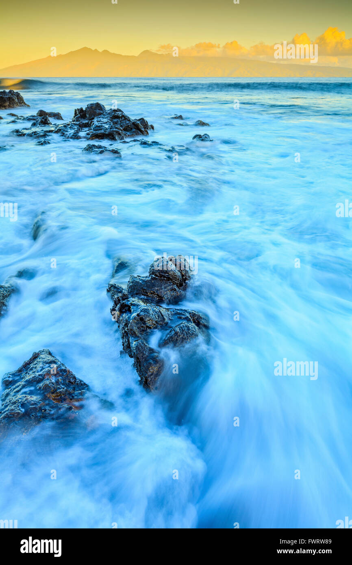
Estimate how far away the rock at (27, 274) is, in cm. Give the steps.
Endpoints: (16, 273), (35, 275)
Actual size ≈ 28.1 cm
Size in the image = √((35 − 16)² + (275 − 273)²) = 19 px
Focal length ≈ 340 px
Distance from the camera = focal length × actual size ÷ size in the image = 340 × 28.1 ÷ 19 = 502.8 cm
